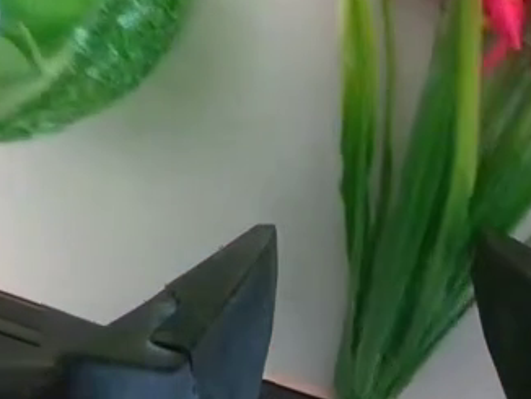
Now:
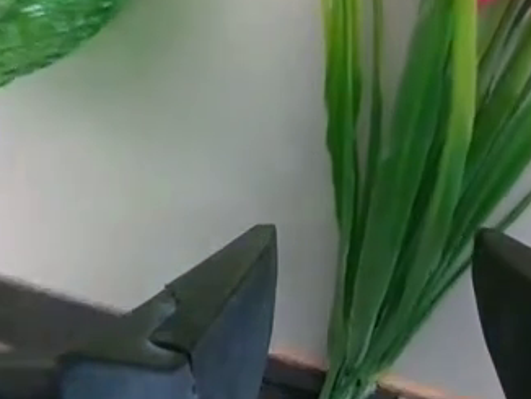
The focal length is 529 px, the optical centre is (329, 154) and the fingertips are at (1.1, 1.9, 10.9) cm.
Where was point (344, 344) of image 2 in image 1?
[351, 377]
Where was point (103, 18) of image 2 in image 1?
[144, 74]
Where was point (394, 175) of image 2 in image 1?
[403, 218]
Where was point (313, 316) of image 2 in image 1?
[320, 350]
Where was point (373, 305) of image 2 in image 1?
[380, 336]
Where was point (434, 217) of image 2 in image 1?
[439, 257]
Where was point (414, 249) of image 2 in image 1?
[419, 287]
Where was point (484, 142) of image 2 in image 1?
[488, 190]
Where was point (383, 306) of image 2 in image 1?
[389, 339]
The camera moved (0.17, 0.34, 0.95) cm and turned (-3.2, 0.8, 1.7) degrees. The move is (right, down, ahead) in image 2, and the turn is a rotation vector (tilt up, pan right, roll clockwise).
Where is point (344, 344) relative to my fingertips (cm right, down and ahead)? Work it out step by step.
Match in image 1: (351, 377)
Lens distortion: small
Without the rotation = (351, 377) rotated by (3.2, -0.8, -1.7) degrees = (349, 342)
Shift in x = 349 - 344 = 5 px, too small to triangulate
Estimated depth ≈ 13.4 cm
Right of the camera = (x - centre x) * depth / focal length = (344 - 329) * 13.4 / 529 = 0.4 cm
Down from the camera = (y - centre y) * depth / focal length = (344 - 154) * 13.4 / 529 = 4.8 cm
Offset = (right, down, depth) - fingertips = (0.4, 4.8, 13.4) - (1.1, 1.9, 10.9) = (-0.7, 2.9, 2.5) cm
If I closed now, would that point be between the fingertips? no
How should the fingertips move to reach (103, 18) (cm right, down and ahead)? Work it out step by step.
Match in image 1: (144, 74)
Lens distortion: small
Without the rotation = (144, 74) rotated by (3.2, -0.8, -1.7) degrees = (131, 49)
Shift in y = 49 - 18 = 31 px
Pixels from centre = 49 - 154 = -105 px
Depth = (focal length * move down - pixels from centre * move ahead) / shift = (529 * 0.34 - (-105) * 0.95) / 31 = (179.86 - (-99.75)) / 31 = 279.61 / 31 = 9.0 cm
Right of the camera = (x - centre x) * depth / focal length = (103 - 329) * 9.0 / 529 = -3.8 cm
Down from the camera = (y - centre y) * depth / focal length = (18 - 154) * 9.0 / 529 = -2.3 cm
Offset = (right, down, depth) - fingertips = (-3.8, -2.3, 9.0) - (1.1, 1.9, 10.9) = (-4.9, -4.2, -1.9) cm
If I closed now, would that point be between the fingertips? no
